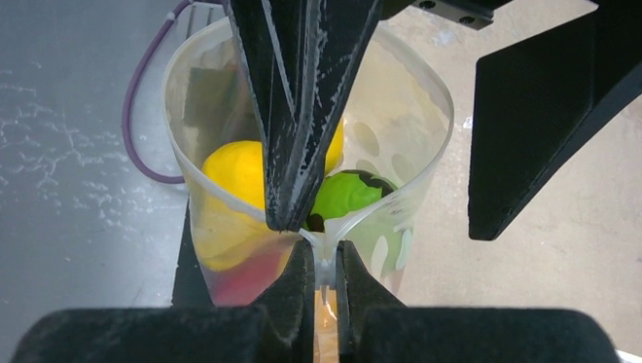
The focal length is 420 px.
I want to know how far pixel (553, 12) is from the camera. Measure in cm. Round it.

51 centimetres

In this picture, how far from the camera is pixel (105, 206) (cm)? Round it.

41 centimetres

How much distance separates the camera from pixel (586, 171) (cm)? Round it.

46 centimetres

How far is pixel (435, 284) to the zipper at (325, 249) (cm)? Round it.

33 centimetres

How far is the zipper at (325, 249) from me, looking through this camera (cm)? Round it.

13 centimetres

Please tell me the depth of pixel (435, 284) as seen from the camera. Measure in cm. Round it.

42 centimetres

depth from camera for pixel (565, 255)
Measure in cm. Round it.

44 centimetres

